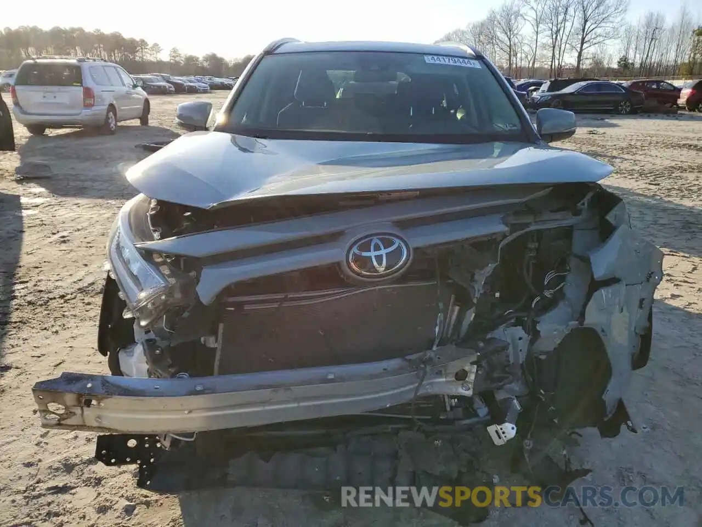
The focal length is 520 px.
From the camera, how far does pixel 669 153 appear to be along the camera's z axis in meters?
11.6

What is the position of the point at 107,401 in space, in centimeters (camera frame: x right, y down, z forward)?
(-71, 40, 152)

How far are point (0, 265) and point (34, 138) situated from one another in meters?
9.25

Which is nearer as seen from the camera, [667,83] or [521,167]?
[521,167]

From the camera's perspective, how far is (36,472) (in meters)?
2.30

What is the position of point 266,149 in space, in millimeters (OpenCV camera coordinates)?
(-382, -517, 2357)

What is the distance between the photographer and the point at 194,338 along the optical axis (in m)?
1.77

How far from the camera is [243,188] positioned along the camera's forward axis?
1.80m

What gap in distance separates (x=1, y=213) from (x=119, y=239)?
5.07 meters

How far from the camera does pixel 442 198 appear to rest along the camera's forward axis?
71.7 inches

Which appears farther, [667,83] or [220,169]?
[667,83]

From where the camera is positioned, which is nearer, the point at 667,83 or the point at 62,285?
the point at 62,285

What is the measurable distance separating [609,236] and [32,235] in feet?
18.2

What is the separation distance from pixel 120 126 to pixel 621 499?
15504 millimetres

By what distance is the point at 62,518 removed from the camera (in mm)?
2078

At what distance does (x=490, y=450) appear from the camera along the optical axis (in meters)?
2.37

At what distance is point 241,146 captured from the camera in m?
2.43

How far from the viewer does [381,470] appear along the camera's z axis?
190 centimetres

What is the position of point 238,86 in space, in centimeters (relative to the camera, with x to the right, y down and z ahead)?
(-70, -109, 321)

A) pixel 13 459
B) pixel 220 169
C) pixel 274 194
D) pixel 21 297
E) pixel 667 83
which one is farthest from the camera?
pixel 667 83

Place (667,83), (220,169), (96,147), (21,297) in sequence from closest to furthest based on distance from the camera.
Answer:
(220,169)
(21,297)
(96,147)
(667,83)

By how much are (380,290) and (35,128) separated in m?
13.3

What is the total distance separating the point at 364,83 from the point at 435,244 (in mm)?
1706
